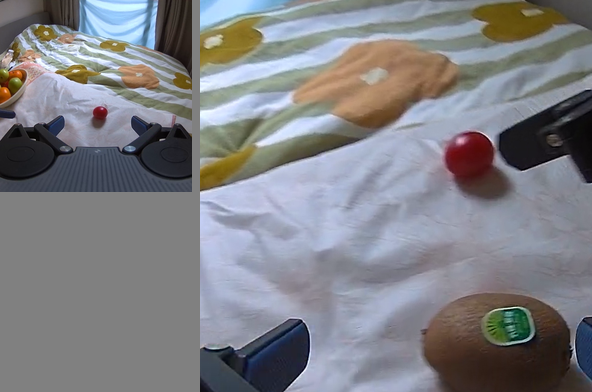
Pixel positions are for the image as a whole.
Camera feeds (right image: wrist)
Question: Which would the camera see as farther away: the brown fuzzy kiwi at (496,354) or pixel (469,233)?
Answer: Pixel (469,233).

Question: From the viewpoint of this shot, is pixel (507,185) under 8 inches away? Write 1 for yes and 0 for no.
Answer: 0

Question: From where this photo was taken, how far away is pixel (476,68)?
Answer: Roughly 76.6 centimeters.

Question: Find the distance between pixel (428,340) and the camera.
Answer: Roughly 18.8 centimeters.

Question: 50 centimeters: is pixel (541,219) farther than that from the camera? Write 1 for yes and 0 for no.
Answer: 0

